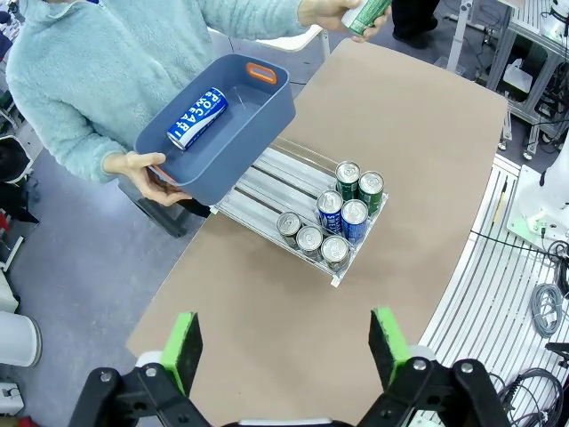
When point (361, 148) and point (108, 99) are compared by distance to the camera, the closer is point (108, 99).
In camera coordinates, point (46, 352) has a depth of 1.68 meters.
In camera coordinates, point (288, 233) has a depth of 0.63 meters.
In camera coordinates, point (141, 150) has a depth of 0.61 meters.
